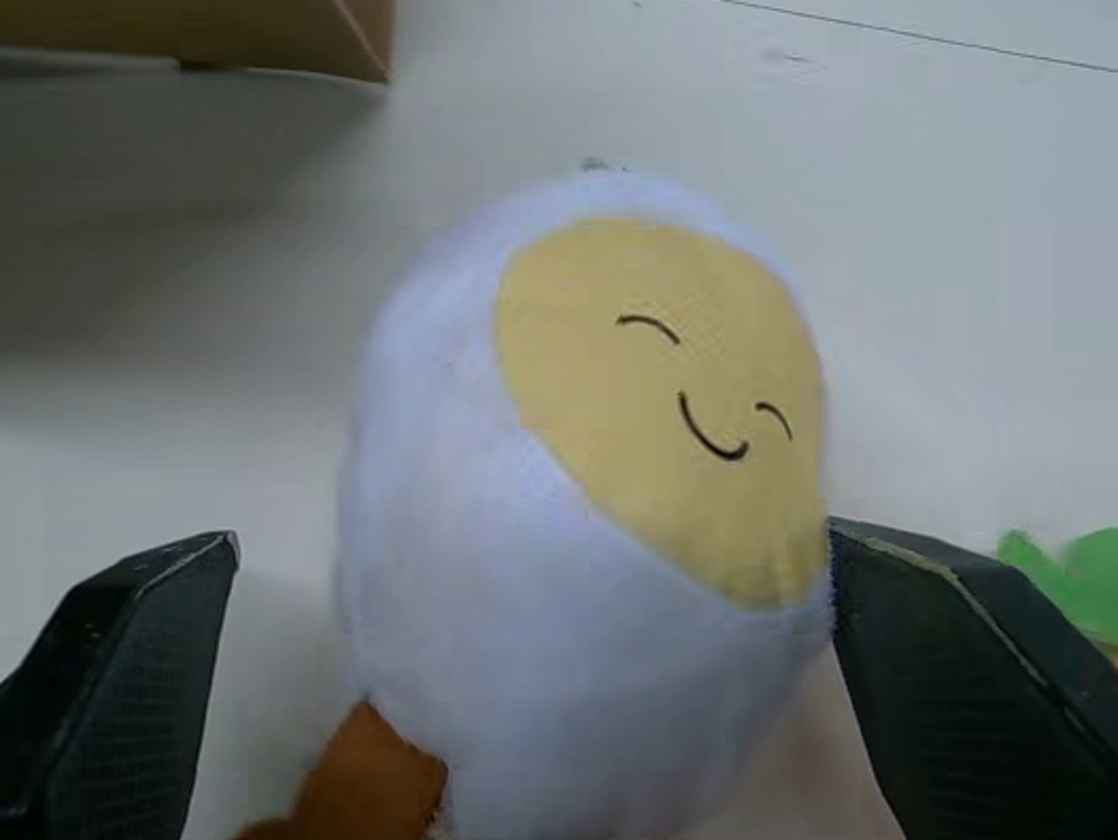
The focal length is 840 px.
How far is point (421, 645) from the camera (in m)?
0.084
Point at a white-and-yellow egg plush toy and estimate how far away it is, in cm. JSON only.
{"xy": [591, 528], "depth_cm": 7.6}
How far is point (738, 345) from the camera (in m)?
0.098
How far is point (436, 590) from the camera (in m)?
0.081
